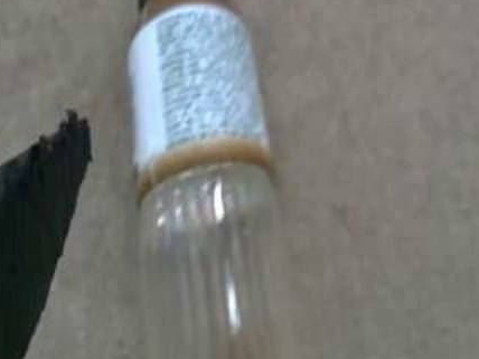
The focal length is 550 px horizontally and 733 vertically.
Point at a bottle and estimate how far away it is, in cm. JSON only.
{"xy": [204, 187], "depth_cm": 19.4}
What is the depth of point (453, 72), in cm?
24.1
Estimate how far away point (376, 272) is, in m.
0.217
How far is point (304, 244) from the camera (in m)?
0.226
